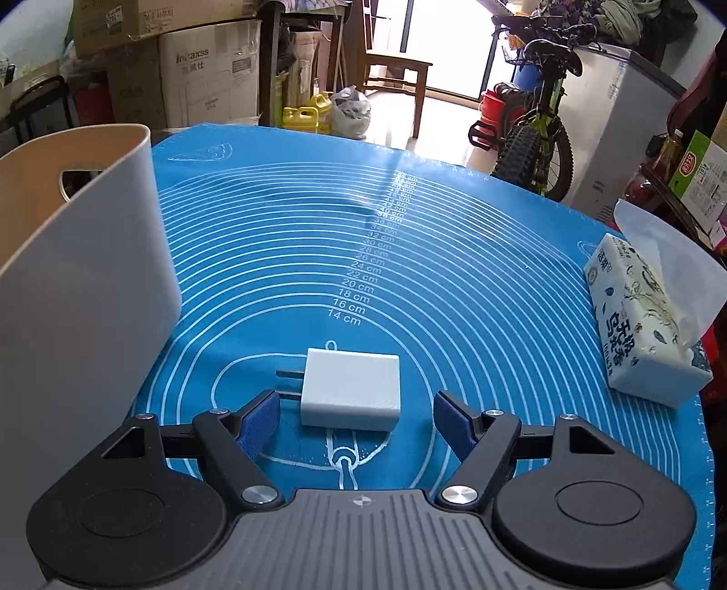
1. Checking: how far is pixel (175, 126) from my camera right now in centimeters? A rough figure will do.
64
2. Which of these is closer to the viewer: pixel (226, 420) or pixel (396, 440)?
pixel (226, 420)
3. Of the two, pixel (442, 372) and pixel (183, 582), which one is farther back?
pixel (442, 372)
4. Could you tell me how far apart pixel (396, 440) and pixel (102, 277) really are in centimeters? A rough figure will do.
16
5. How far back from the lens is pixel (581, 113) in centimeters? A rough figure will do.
100
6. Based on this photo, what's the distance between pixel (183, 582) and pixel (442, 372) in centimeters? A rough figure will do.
18
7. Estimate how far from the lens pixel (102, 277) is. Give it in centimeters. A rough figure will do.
10
